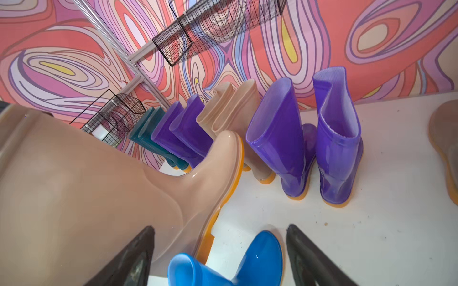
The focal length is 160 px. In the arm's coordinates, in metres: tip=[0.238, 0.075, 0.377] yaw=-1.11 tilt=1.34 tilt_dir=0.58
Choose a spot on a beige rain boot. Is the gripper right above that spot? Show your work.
Beige rain boot: pixel (234, 118)
Going straight down, the gripper lands: below the image
Offset right in the image ≈ -0.024 m
Offset up in the image ≈ 0.279 m
Image right, in the arm's axes = (cos(yaw), sin(yaw)) = (cos(-1.11), sin(-1.11)) = (0.445, -0.896)
Image up, in the arm's axes = (-sin(yaw), cos(yaw)) = (0.896, 0.445)
Move = offset right · image right + offset up · image up = -0.024 · (0.445, -0.896) + 0.279 · (0.896, 0.445) = (0.239, 0.146) m
Target = tip + move = (0.238, 0.075) + (0.239, 0.146) = (0.477, 0.221) m
Length of the move = √(0.239² + 0.146²) = 0.280 m
Lined up (within 0.02 m)? 0.280 ≥ 0.02, so no
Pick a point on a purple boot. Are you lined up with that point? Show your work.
Purple boot: pixel (188, 131)
Going straight down, the gripper lands: below the image
Offset right in the image ≈ -0.187 m
Offset up in the image ≈ 0.356 m
Image right, in the arm's axes = (cos(yaw), sin(yaw)) = (cos(-1.11), sin(-1.11)) = (0.445, -0.896)
Image up, in the arm's axes = (-sin(yaw), cos(yaw)) = (0.896, 0.445)
Move = offset right · image right + offset up · image up = -0.187 · (0.445, -0.896) + 0.356 · (0.896, 0.445) = (0.236, 0.326) m
Target = tip + move = (0.238, 0.075) + (0.236, 0.326) = (0.474, 0.401) m
Length of the move = √(0.236² + 0.326²) = 0.402 m
Lined up (within 0.02 m)? 0.402 ≥ 0.02, so no
